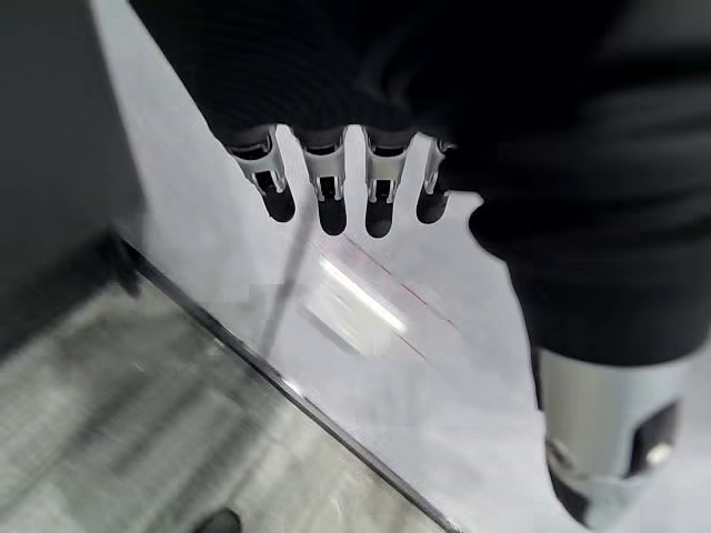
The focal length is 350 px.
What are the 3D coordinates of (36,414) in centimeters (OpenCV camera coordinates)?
(-48.6, 19.0, 51.7)

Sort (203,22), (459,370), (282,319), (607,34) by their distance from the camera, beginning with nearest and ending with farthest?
(607,34) < (203,22) < (459,370) < (282,319)

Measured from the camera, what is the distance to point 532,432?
31.8 centimetres

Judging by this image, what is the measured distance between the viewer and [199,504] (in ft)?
1.762

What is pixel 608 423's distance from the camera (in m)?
0.076

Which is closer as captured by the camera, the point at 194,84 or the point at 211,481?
the point at 194,84

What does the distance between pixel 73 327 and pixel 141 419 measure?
0.196m

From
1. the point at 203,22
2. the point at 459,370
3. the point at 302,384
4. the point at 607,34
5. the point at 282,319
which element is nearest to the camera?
the point at 607,34

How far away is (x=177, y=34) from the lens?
0.212 feet

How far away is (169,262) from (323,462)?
0.442m

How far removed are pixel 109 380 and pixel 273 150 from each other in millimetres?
622

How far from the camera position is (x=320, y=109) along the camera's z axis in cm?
7.6

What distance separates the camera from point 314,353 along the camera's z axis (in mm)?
483

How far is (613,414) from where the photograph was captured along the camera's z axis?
74mm

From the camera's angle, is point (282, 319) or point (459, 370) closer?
point (459, 370)

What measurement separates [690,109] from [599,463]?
0.077 metres

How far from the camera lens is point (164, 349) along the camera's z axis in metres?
0.618

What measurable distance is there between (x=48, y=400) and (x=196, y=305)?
0.249 metres

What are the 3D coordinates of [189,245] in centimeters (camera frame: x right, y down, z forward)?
(-24.8, -5.9, 49.9)

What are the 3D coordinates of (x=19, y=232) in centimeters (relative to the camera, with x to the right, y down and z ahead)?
(-29.7, -4.7, 30.0)

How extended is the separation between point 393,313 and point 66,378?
1.833ft

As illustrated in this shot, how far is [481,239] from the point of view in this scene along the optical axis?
0.071m
